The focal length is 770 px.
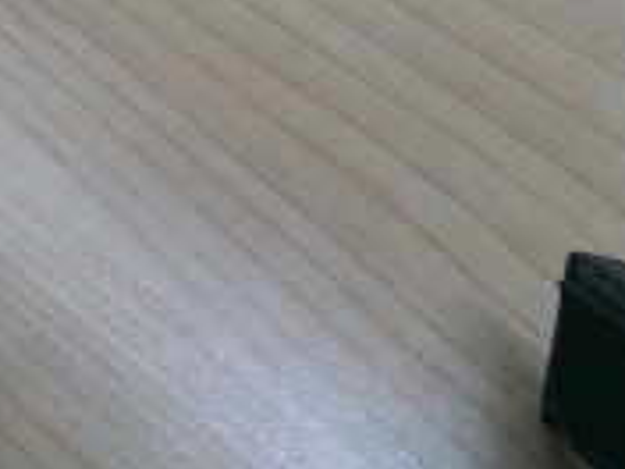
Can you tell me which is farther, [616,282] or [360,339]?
[360,339]

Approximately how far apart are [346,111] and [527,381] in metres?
0.05

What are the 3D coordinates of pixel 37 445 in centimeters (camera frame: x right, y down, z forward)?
(-3.6, 2.8, 9.6)

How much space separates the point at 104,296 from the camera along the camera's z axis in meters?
0.11

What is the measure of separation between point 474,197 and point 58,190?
0.06 meters

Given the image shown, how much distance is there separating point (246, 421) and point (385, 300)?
1.06 inches

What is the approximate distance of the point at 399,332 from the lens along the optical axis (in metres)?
0.11

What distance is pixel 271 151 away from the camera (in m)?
0.12

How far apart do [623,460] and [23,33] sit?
110mm

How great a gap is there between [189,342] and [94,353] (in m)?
0.01

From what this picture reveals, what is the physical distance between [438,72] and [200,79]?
0.04 m

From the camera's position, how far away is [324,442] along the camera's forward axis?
0.335 ft

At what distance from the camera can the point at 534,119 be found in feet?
0.44

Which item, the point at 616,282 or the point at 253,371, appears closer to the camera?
the point at 616,282

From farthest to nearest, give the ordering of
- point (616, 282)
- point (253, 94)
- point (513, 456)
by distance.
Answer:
point (253, 94), point (513, 456), point (616, 282)

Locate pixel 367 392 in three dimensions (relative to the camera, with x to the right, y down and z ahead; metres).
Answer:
(0.007, 0.021, 0.106)

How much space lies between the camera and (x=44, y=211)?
11.3 cm

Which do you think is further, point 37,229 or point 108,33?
point 108,33

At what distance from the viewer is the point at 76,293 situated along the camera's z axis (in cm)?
10.7

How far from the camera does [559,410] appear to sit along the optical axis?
0.340 ft

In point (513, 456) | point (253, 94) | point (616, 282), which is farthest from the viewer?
point (253, 94)

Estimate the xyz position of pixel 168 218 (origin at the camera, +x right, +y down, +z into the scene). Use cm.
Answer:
(-2.2, -0.2, 11.5)

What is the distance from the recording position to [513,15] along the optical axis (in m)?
0.15
